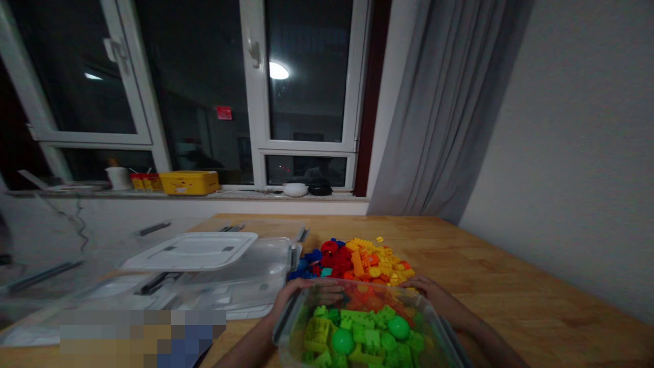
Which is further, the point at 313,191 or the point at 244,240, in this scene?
the point at 313,191

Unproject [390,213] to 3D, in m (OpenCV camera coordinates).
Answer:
(0.357, 0.230, 0.993)

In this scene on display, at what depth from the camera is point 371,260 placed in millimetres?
502

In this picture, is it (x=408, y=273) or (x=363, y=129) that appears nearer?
(x=408, y=273)

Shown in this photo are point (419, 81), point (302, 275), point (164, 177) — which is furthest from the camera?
point (164, 177)

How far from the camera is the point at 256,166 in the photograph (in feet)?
3.221

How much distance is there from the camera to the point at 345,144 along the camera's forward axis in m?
0.978

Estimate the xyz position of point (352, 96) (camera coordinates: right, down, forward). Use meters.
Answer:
(0.115, -0.646, 0.903)

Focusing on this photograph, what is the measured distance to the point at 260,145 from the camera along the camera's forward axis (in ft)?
3.085

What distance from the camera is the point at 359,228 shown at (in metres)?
0.809

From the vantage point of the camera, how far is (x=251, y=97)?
0.855 meters

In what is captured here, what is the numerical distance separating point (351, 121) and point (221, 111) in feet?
2.368

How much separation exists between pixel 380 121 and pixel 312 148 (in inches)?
16.68

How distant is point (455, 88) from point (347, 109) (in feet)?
1.618

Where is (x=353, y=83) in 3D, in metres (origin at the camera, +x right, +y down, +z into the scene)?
(0.117, -0.728, 0.887)

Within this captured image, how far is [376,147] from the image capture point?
868 millimetres

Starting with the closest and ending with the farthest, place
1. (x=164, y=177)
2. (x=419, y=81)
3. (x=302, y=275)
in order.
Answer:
(x=302, y=275) → (x=419, y=81) → (x=164, y=177)

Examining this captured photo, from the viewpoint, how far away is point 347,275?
1.490 ft

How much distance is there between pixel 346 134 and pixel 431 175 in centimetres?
55.8

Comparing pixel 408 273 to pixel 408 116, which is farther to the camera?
pixel 408 116

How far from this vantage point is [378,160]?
88.0cm

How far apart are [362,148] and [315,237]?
0.634 m

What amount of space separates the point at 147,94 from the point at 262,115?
22.99 inches
